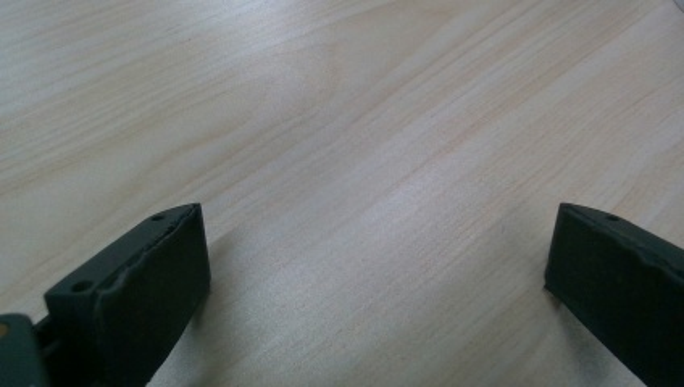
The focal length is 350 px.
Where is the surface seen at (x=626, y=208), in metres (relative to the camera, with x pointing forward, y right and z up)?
(0.110, 0.090, -0.005)

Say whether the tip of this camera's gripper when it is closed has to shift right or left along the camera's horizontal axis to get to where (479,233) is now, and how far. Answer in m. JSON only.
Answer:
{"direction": "right", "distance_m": 0.032}

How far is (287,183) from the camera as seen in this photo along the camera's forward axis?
114 millimetres

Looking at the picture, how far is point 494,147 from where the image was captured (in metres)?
0.12

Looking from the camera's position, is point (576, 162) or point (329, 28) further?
point (329, 28)

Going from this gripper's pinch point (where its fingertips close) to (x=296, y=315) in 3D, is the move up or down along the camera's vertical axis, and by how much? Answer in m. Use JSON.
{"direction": "down", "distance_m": 0.026}

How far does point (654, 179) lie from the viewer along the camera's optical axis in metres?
0.12

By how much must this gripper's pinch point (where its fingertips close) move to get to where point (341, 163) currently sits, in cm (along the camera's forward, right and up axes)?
(0.4, -1.0, 1.8)

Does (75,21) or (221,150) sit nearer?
(221,150)

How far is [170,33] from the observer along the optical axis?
146 mm

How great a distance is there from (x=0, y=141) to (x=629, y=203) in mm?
212

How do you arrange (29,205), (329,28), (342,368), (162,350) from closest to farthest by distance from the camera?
(162,350) → (342,368) → (29,205) → (329,28)

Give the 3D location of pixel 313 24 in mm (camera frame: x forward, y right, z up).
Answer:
(148, -12, 72)

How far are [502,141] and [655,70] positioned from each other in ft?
0.25

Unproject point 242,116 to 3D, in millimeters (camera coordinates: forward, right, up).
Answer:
(126, -36, 28)

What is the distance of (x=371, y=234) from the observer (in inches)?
4.19

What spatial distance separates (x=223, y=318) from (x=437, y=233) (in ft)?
0.22

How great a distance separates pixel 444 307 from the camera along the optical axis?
9.7 centimetres

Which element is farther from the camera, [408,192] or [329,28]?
[329,28]

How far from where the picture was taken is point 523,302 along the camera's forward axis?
0.10 m

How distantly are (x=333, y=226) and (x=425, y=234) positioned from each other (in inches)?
1.10

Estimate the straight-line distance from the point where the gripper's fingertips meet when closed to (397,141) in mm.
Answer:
29

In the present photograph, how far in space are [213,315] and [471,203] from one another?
0.08 m

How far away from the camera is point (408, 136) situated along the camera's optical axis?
0.401 feet

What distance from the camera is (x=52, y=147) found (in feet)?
0.40

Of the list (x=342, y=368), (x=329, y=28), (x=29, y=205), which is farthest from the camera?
(x=329, y=28)

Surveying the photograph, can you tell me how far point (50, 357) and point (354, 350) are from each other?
0.06 meters
